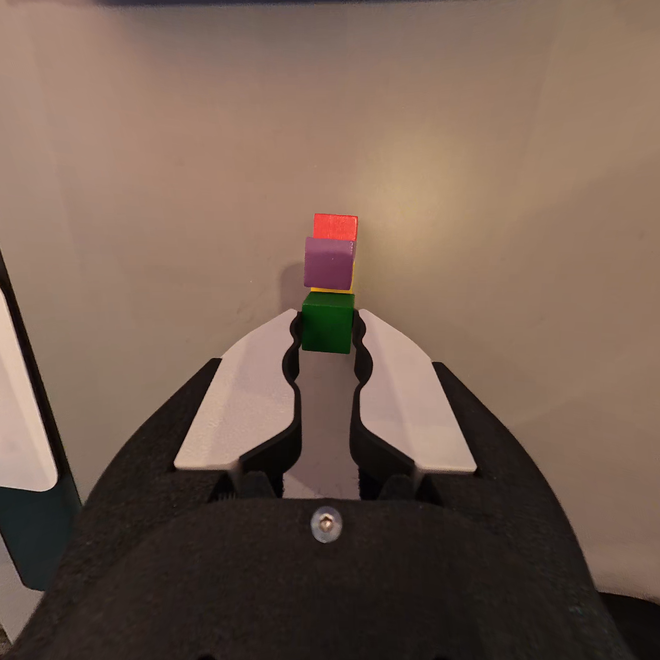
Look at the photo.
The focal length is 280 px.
**What depth does the camera see point (81,325) at? [inches]**
8.9 inches

**Camera-to-point (628,517) range? [inches]**
8.6 inches

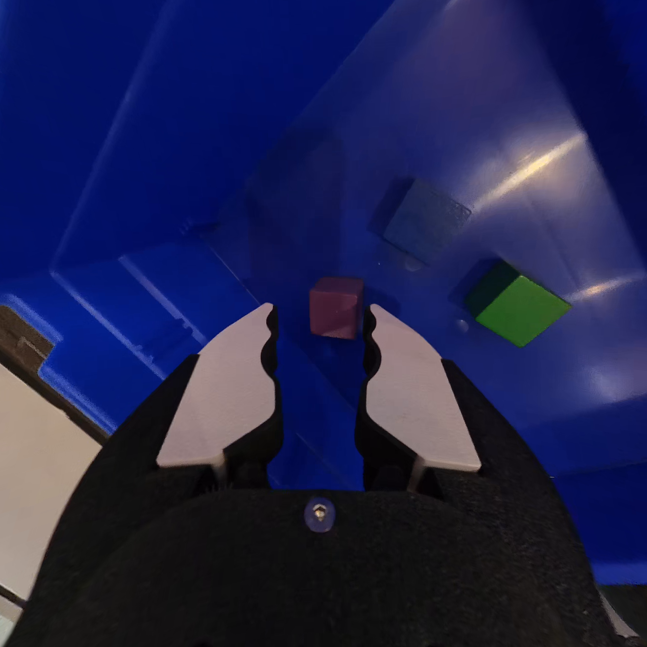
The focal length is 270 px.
**What depth does the camera see point (275,437) at? [inches]**
2.9 inches

**Camera-to-point (295,241) range? [inches]**
6.0 inches

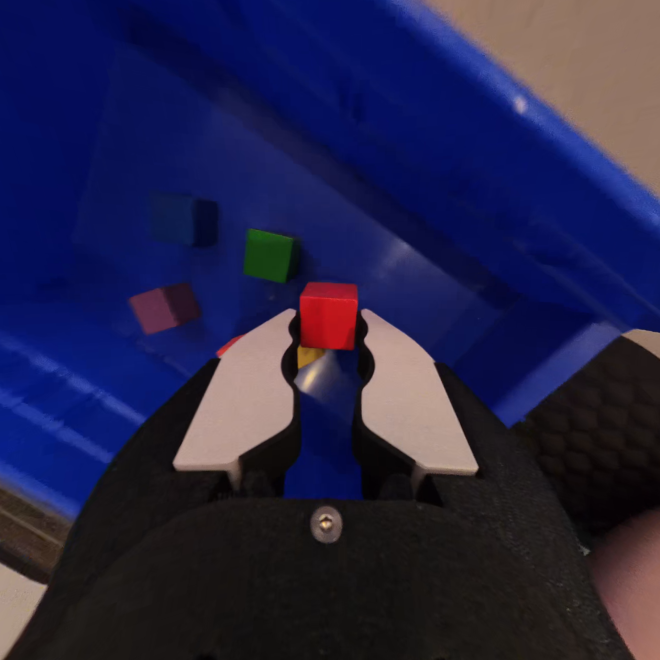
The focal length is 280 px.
**What depth does the camera see point (648,40) at? [inches]**
5.0 inches

**Camera-to-point (621,73) range? [inches]**
5.2 inches

